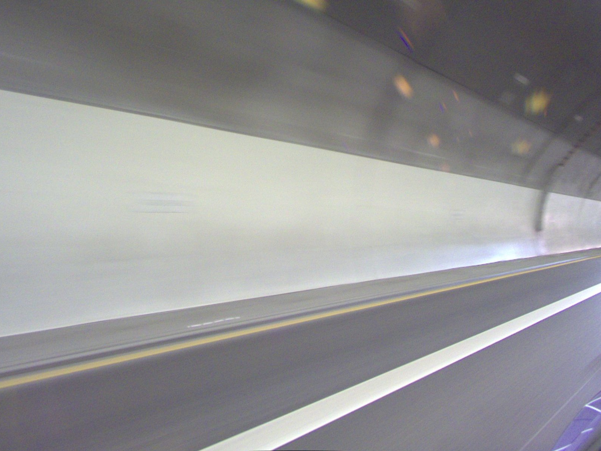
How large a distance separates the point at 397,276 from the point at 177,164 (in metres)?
6.42

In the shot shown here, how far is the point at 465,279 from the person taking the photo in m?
9.52

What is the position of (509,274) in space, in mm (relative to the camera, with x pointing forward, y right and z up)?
(10994, 6097, -1365)

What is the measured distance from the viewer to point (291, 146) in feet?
25.0

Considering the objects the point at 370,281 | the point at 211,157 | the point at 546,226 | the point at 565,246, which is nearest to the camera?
the point at 211,157

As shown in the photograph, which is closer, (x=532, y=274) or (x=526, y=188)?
(x=532, y=274)

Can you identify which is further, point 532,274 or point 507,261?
point 507,261

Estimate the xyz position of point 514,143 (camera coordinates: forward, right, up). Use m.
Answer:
(13.47, 7.71, 2.83)

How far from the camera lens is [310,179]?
26.9ft

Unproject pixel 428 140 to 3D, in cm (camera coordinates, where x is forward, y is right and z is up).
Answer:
(1040, 357, 227)

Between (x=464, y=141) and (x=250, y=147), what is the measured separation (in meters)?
7.55

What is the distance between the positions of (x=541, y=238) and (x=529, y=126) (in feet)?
22.2

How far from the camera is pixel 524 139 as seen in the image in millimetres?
13659

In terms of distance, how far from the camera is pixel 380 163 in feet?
31.2

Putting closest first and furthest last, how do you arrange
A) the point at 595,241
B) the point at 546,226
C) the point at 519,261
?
the point at 519,261 → the point at 546,226 → the point at 595,241

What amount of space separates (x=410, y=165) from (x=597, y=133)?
12.6m

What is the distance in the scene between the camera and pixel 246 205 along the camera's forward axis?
284 inches

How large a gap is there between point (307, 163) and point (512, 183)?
430 inches

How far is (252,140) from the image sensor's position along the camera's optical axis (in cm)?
703

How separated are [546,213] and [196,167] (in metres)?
17.6

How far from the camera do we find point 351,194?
913 centimetres

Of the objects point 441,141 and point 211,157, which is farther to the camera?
point 441,141

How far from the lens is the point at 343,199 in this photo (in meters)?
9.00
